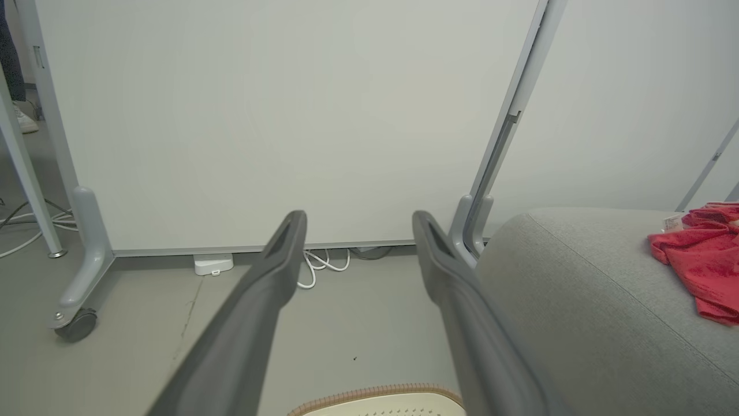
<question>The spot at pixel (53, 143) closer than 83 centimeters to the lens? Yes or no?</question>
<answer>yes</answer>
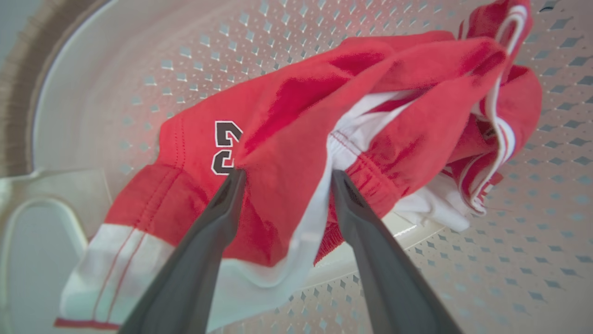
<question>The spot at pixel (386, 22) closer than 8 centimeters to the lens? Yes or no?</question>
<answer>no</answer>
